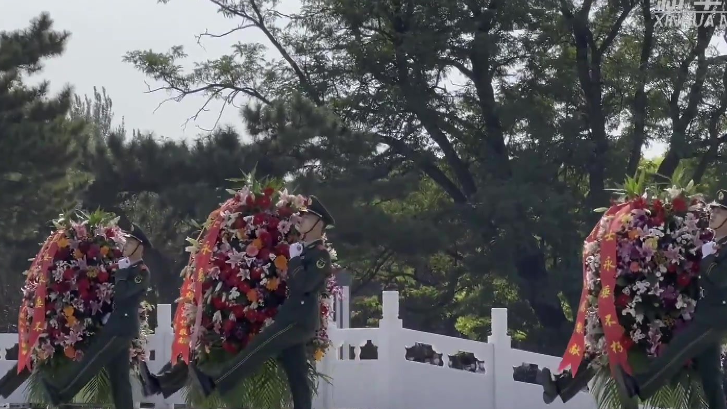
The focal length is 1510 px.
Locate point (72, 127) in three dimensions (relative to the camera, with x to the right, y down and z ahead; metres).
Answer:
(-6.20, -1.65, 32.01)

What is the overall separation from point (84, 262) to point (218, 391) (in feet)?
14.5

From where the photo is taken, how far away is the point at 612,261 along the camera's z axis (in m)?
13.0

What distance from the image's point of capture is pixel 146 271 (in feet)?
46.7

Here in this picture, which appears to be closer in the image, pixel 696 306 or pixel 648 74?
pixel 696 306

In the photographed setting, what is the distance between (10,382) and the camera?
52.7ft

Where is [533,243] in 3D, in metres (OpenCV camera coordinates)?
(3.86, 0.89, 34.28)

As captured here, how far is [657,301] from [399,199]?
74.5 feet

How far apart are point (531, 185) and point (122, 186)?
911cm

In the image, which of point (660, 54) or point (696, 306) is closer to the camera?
point (696, 306)

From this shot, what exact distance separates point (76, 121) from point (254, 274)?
69.4 feet

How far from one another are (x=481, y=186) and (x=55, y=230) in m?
19.8

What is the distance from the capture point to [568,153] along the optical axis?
114 feet

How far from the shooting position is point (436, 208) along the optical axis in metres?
36.7

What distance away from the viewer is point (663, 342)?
12736 millimetres

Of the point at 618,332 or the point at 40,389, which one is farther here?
the point at 40,389

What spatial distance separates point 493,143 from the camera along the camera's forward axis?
36.3 metres

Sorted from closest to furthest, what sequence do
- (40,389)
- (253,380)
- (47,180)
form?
(253,380) < (40,389) < (47,180)

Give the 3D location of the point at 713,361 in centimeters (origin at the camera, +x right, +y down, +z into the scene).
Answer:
(283, 128, 1226)

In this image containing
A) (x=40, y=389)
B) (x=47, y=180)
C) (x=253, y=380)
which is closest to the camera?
(x=253, y=380)

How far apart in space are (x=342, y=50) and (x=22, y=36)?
8177 mm

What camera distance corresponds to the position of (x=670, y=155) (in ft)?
114

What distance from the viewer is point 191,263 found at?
13.3 m
